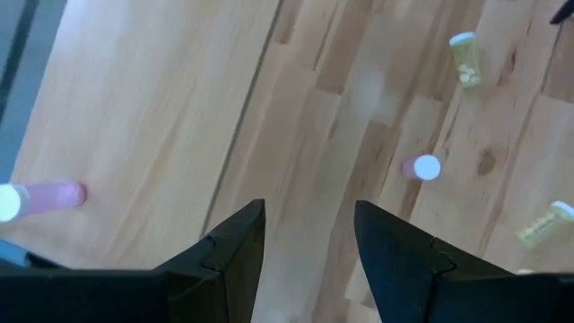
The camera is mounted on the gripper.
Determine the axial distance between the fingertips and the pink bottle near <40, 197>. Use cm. 9.8
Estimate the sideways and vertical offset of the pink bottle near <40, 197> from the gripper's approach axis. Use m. left: 0.198 and down: 0.043
